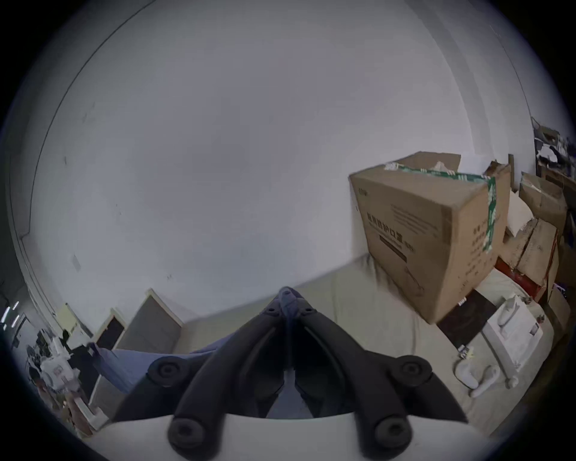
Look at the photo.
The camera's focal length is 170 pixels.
- Does the camera see the spot at column 399, row 143 at a greater distance than the spot at column 145, row 153? Answer yes or no.
- Yes
- In three-dimensional space, how far apart are the spot at column 307, row 206 and the spot at column 418, row 232? Roughly is fine.
- 55 centimeters
- please estimate depth for the spot at column 277, row 167
Roughly is fine.
- 78 centimeters
- The spot at column 307, row 206 — depth? Roughly is fine.
- 87 centimeters
- Could you estimate how far the spot at column 304, row 118 is from the camera? Roughly is fine.
- 69 centimeters
